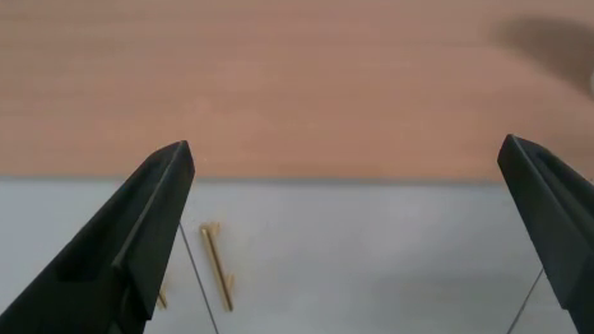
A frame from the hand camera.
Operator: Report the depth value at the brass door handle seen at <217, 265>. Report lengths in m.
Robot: 0.421 metres.
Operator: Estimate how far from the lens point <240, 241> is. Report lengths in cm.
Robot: 39.6 centimetres.
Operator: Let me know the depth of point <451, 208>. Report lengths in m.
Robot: 0.351 metres.
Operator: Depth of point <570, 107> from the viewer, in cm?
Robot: 36.7 centimetres.
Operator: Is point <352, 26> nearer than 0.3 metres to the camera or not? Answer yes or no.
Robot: No.
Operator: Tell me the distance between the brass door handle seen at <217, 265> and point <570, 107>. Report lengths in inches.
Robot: 14.8 inches.
